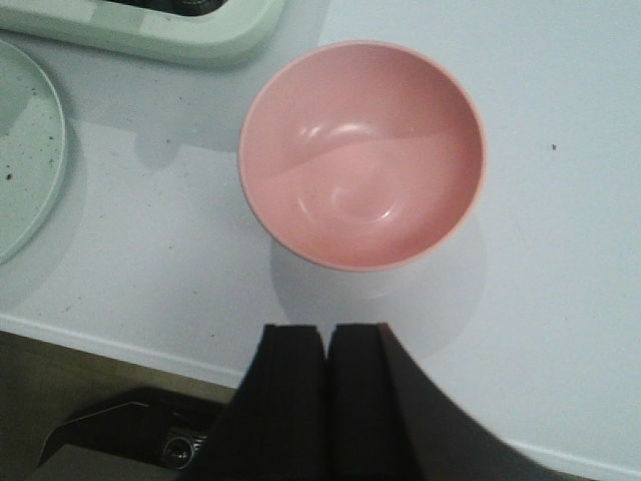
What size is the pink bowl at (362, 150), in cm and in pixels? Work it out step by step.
True span ≈ 13.5 cm
Edges: (277, 239), (445, 72)
Apparent span = √((445 − 277)² + (239 − 72)²) = 237 px
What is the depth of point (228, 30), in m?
0.29
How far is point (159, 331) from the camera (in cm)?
30.8
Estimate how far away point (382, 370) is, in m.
0.09
